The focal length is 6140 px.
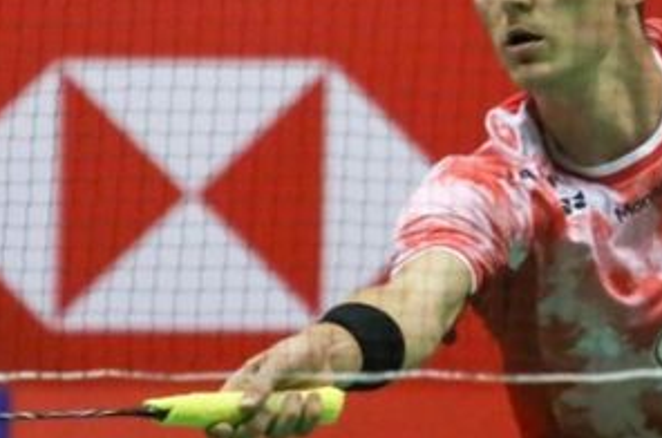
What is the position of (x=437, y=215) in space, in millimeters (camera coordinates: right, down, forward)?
(180, -6, 10405)

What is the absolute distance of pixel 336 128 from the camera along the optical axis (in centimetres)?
1658

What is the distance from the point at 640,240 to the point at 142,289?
17.8 ft

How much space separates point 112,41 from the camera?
54.3 feet

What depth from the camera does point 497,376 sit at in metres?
15.1

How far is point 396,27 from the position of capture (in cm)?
1664

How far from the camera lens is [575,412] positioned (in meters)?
11.2

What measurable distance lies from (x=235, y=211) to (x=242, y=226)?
0.05 metres

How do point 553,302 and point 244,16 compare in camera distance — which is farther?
point 244,16

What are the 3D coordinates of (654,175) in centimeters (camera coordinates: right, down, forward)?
(59, -8, 1111)

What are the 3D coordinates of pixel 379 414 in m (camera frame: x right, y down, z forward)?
(0.11, 0.46, 14.51)

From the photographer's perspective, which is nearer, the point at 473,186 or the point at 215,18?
the point at 473,186

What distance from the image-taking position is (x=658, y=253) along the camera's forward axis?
11115 mm

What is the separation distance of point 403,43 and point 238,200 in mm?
636

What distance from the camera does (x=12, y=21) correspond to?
16.7 metres

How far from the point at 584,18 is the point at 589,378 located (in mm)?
654

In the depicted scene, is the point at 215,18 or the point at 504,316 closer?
the point at 504,316

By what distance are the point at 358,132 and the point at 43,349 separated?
1.06 m

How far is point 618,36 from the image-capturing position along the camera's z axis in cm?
1120

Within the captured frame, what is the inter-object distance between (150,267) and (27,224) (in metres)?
0.35

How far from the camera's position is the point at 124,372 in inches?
625
